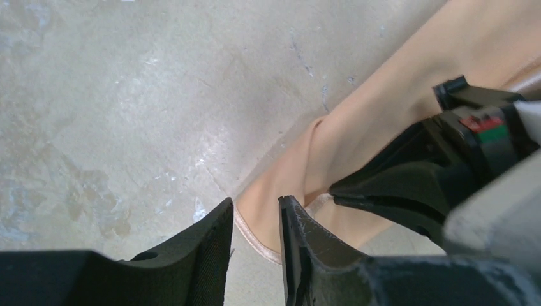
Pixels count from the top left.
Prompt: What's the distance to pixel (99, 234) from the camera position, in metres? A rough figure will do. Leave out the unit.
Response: 0.22

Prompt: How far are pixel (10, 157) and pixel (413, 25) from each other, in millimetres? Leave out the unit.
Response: 299

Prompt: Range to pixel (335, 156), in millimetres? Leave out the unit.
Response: 191

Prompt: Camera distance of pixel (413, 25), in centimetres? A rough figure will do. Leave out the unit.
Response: 19

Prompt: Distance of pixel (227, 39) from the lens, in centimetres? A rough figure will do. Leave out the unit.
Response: 18

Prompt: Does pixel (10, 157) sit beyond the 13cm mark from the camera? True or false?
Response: True

